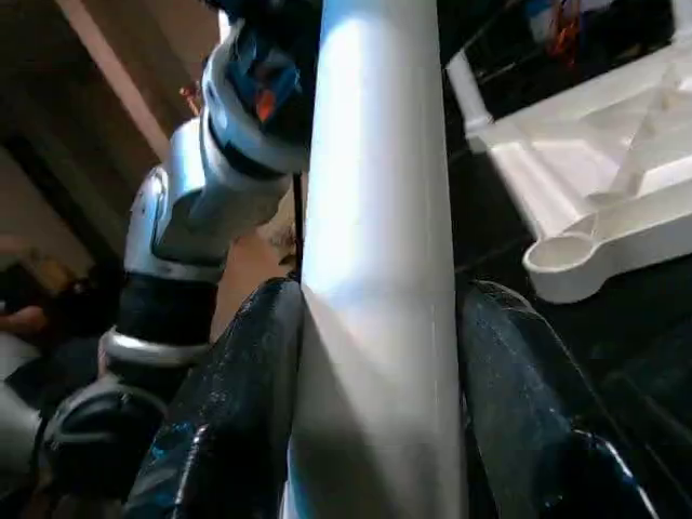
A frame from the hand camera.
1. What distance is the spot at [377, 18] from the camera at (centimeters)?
12.0cm.
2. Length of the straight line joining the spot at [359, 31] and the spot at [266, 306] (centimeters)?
8.4cm.
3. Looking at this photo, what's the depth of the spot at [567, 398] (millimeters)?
66mm.
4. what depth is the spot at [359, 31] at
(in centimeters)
12.0cm.
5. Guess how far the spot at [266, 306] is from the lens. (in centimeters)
8.8cm.
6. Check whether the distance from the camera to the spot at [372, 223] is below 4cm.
Nope.
